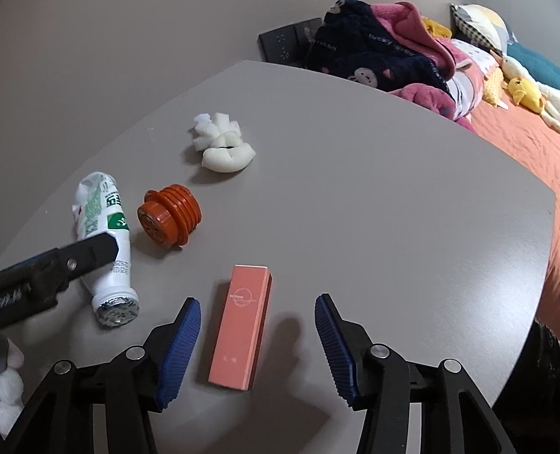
Camera-to-box at pixel (242,327) range (mm)? Answer in a sentence. Answer: Its depth is about 120 mm.
Which has the larger distance to the camera, the spot at (391,319) or the spot at (287,432)? Tell me briefly. Answer: Farther: the spot at (391,319)
For this image, determine the depth of the spot at (166,98). [mm] Tell me briefly. Answer: About 344 mm.
Could you estimate how far the spot at (115,141) is from the camera (mm)? Tell me briefly. Answer: Close to 313 mm.
Calculate the distance from the box at pixel (242,327) to the spot at (166,98). [mm] Tell me briefly. Answer: Looks like 372 mm.
